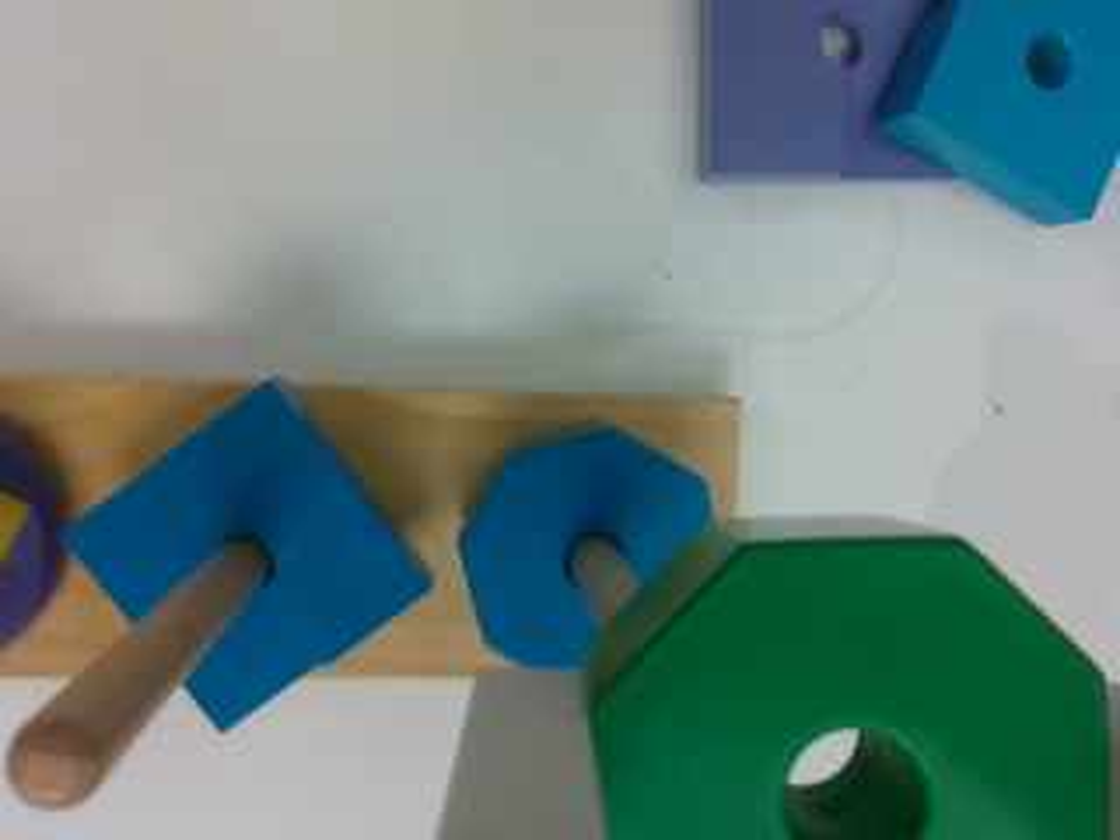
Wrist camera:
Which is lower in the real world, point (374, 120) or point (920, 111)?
point (374, 120)
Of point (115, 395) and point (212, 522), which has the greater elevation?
point (212, 522)
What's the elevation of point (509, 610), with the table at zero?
about 4.7cm
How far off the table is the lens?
about 33.4cm
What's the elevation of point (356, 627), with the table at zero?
about 5.5cm
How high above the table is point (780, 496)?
about 0.0cm
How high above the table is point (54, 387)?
about 2.1cm
